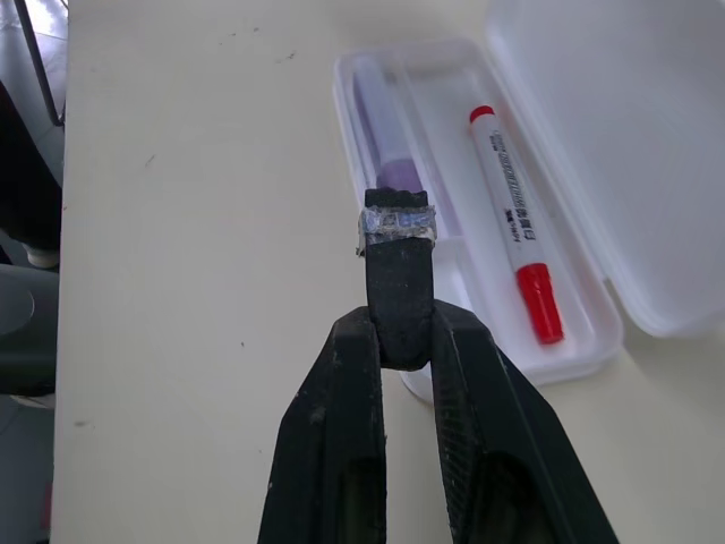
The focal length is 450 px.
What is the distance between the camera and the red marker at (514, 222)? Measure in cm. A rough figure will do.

19 cm

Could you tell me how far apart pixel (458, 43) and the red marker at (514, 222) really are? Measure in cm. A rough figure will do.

14 cm

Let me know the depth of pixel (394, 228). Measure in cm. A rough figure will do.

10 cm

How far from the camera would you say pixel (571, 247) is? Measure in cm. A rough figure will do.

19 cm

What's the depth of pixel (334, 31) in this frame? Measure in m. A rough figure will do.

0.27 m

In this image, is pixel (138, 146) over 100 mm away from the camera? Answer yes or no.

yes

